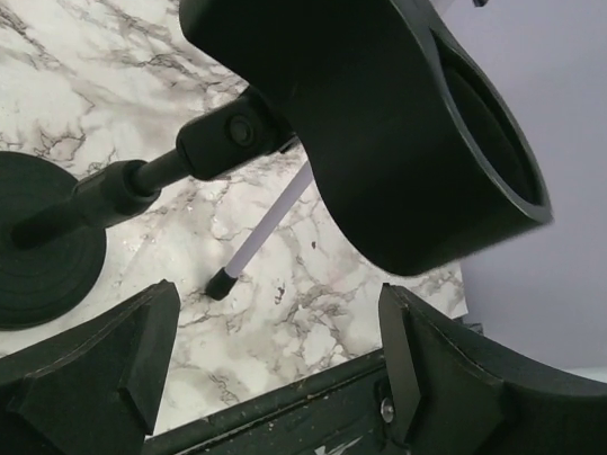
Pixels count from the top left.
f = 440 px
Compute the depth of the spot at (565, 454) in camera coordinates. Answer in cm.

5.4 cm

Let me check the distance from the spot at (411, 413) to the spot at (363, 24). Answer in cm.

9.4 cm

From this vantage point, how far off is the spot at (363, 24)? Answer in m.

0.095 m

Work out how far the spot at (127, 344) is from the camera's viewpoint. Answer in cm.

10.5 cm

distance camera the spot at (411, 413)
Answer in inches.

4.4 in

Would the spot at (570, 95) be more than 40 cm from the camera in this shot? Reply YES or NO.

YES

